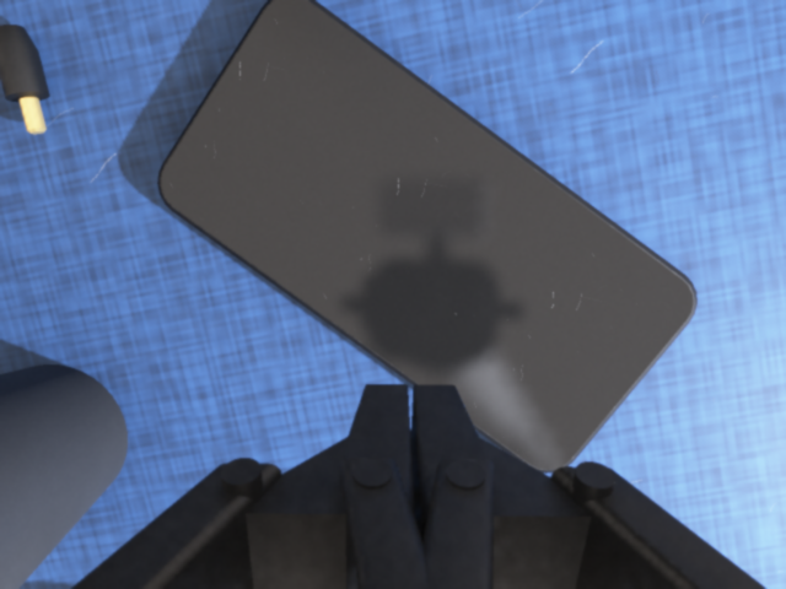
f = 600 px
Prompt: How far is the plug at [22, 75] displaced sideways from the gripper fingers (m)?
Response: left by 0.113 m

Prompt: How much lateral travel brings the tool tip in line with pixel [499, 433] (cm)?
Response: right by 3.2 cm

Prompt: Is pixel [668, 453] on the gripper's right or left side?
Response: right

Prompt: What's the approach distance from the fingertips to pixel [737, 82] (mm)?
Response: 111 mm

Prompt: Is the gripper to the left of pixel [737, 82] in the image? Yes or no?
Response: yes

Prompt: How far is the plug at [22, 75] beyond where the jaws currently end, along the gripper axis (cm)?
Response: 11.6 cm

